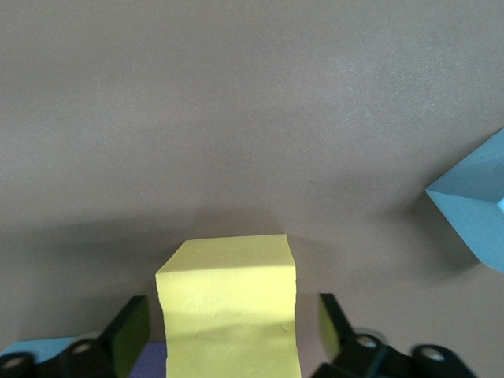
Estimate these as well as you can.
Q1. Robot, is the yellow block near [226, 289] under 7.8 cm from your finger tips?
A1. yes

Q2. With depth held fixed, what translation aligns the gripper with the blue block near [468, 193]?
A2. 11.5 cm right, 6.0 cm up

